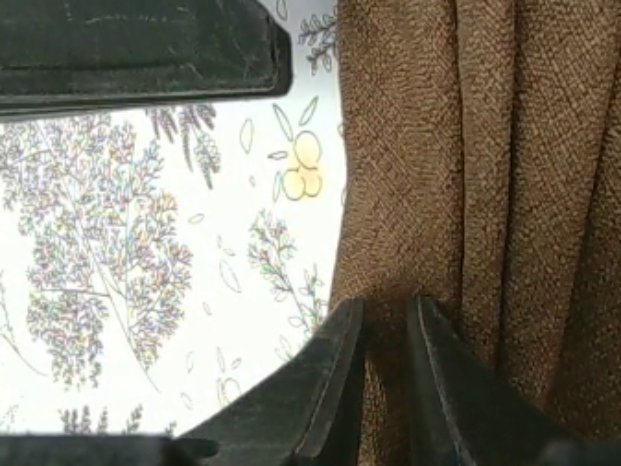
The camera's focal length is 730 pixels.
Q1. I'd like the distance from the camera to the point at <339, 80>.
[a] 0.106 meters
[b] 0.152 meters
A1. b

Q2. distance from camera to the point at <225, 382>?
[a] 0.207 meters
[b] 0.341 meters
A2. a

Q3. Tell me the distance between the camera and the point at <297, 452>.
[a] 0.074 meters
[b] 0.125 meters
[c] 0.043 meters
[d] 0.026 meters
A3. a

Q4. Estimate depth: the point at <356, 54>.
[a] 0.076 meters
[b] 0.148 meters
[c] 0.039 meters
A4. b

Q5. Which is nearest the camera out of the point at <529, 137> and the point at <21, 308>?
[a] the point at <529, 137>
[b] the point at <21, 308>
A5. a

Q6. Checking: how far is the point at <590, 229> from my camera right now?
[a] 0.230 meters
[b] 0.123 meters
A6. b

